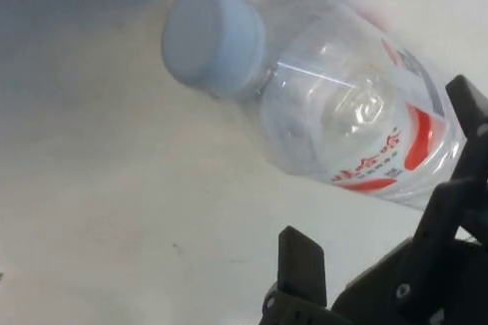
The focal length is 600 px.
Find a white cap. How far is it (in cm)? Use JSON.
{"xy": [214, 39], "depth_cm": 18.8}
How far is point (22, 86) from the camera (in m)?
0.23
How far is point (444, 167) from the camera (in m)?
0.29
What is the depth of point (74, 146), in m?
0.27
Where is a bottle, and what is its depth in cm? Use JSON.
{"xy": [351, 114], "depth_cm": 22.5}
